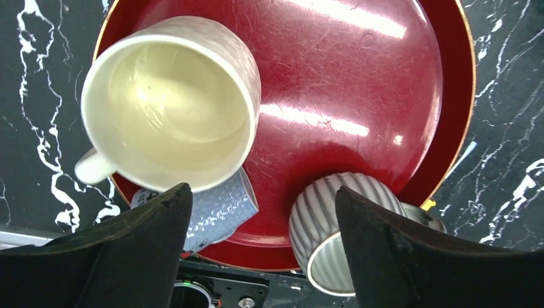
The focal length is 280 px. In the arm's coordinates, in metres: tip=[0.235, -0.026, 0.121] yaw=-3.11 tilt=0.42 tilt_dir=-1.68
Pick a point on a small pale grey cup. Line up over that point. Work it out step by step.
Small pale grey cup: at (219, 208)
Spot straight below the gripper: (256, 123)
Error right in the picture ≈ -0.031 m
Error up in the picture ≈ -0.048 m
Picture right, in the arm's axes = (cos(yaw), sin(yaw)) = (cos(-3.11), sin(-3.11)) = (-1.000, -0.032)
Picture up, in the arm's axes = (-sin(yaw), cos(yaw)) = (0.032, -1.000)
Move = error right × picture right + error up × picture up = -0.031 × (-1.000, -0.032) + (-0.048) × (0.032, -1.000) = (0.029, 0.049) m
New position = tip + move = (0.235, -0.026) + (0.029, 0.049) = (0.264, 0.023) m
Length of the move = √(0.029² + 0.049²) = 0.057 m
Already lined up (within 0.02 m)? 0.057 ≥ 0.02, so no
